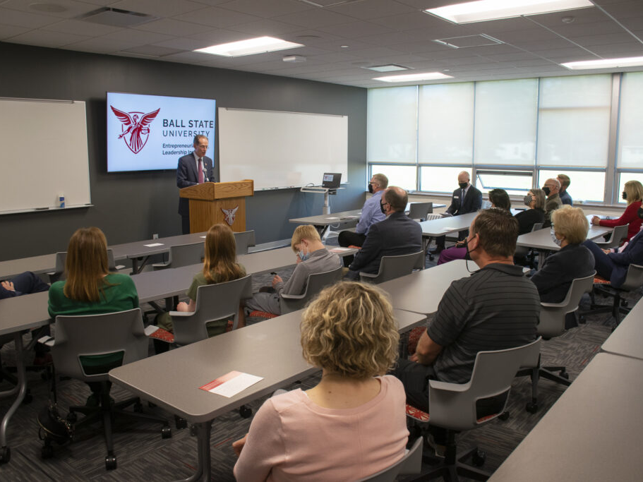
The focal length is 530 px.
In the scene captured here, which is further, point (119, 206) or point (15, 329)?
point (119, 206)

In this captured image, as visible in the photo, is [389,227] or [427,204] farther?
[427,204]

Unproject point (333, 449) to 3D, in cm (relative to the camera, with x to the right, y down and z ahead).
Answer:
(3, 52, 133)

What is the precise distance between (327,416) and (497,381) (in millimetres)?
1269

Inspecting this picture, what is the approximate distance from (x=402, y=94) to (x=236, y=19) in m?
6.51

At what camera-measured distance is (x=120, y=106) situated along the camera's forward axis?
280 inches

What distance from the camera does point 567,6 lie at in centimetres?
474

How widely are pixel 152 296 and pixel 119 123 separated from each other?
175 inches

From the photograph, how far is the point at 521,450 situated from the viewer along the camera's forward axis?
1620 mm

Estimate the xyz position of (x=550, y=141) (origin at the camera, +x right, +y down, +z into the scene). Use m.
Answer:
(4.10, -1.78, 9.54)

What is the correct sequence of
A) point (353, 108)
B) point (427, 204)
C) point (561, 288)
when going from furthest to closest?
point (353, 108) → point (427, 204) → point (561, 288)

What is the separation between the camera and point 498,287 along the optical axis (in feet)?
7.47

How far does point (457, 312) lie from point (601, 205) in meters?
8.15

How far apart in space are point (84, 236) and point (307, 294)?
147 cm

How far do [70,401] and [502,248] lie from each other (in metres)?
3.04

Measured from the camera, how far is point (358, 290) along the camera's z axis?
151 centimetres

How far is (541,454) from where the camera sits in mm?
1590

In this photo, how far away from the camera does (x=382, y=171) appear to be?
11.8 metres

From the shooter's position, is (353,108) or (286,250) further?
(353,108)

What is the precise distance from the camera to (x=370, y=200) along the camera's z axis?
6673 millimetres

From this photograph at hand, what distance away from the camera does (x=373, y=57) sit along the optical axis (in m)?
7.43

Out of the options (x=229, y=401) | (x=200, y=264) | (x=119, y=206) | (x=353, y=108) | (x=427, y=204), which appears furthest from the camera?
(x=353, y=108)

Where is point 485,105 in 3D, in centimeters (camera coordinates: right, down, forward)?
(311, -257, 1011)
